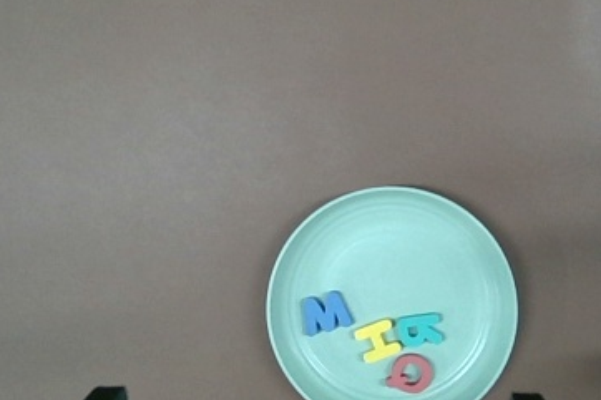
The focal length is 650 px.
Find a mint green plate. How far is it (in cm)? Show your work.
Position in the image: (400, 249)
Endpoints: (266, 310), (517, 310)
Size in the image = 517 − 266 = 251 px
Actual size ≈ 19.9 cm
Depth = focal length × actual size ÷ size in the image = 650 × 19.9 ÷ 251 = 51.5 cm
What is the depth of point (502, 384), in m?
0.535
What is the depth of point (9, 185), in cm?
55.1
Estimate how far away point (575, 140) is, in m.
0.523
